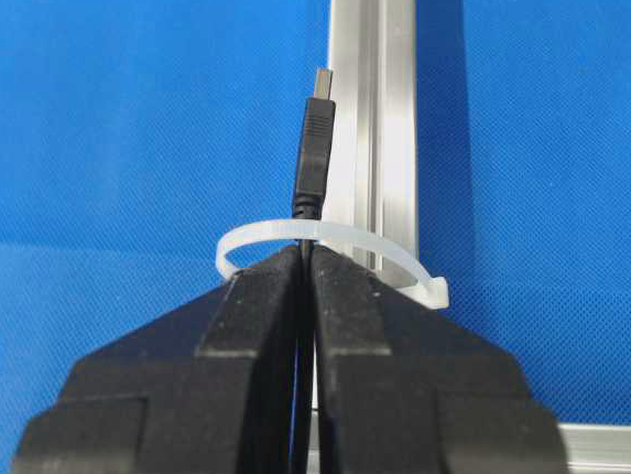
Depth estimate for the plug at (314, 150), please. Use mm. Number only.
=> 164
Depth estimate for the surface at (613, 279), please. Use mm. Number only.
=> 238
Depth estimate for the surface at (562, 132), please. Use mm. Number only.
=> 264
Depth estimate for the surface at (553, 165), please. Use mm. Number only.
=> 258
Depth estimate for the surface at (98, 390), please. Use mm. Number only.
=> 72
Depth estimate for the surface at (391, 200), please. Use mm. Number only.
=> 224
